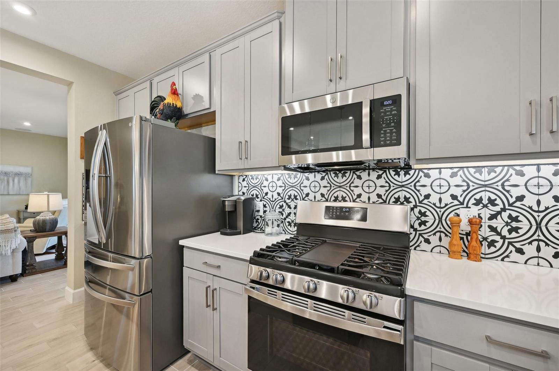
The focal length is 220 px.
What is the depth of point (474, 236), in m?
1.17
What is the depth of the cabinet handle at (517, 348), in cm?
72.0
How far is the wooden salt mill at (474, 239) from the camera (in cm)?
120.6
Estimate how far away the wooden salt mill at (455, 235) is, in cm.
124.9
